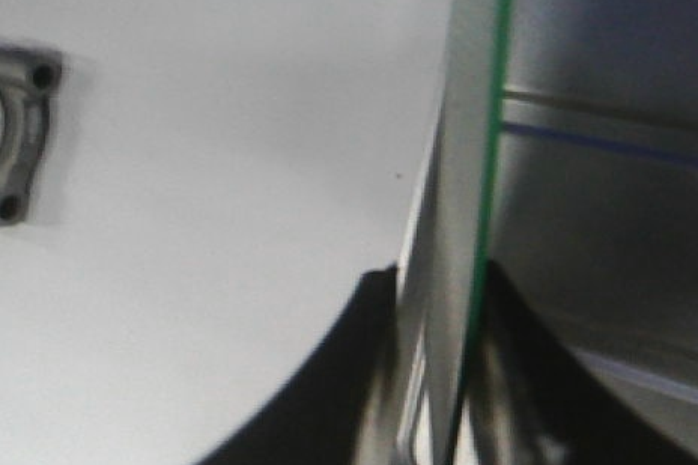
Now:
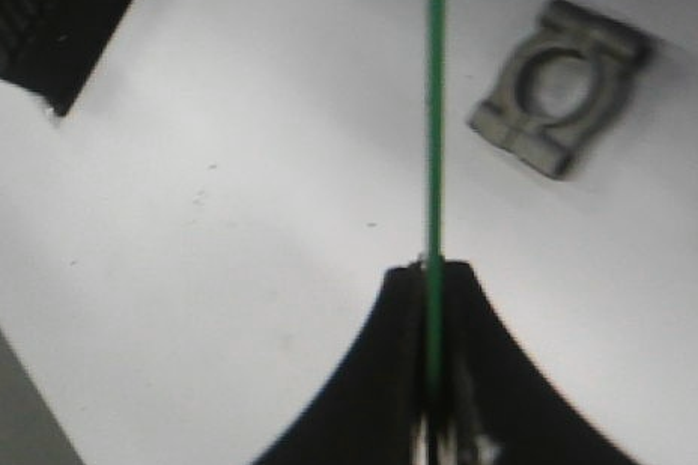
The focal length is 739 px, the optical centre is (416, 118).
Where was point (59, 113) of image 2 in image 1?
out of view
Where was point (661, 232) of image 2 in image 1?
[105, 242]
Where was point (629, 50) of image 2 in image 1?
[22, 75]
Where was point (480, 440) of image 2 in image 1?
on the gripper
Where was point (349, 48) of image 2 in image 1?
out of view
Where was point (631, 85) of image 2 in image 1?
[50, 106]
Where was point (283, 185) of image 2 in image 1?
out of view
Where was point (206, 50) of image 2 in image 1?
out of view
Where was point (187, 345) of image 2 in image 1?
out of view
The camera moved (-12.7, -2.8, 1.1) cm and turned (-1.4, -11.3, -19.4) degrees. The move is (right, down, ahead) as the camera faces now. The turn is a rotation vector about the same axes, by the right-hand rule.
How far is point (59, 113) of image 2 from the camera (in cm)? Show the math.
Match in image 1: out of view, so can't triangulate
Depth: about 39.5 cm
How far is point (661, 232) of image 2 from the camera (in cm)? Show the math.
Match in image 1: (105, 242)
Lens distortion: small
Without the rotation = (105, 242) rotated by (1.4, 11.3, 19.4) degrees = (245, 137)
Disparity in x = 245 - 661 = -416 px
Pixels from centre = 245 - 416 = -171 px
Depth = (focal length * move right - pixels from centre * move ahead) / disparity = (739 * (-12.7) - (-171) * 1.1) / (-416) = (-9385.3 - (-188.1)) / (-416) = -9197.2 / (-416) = 22.1 cm
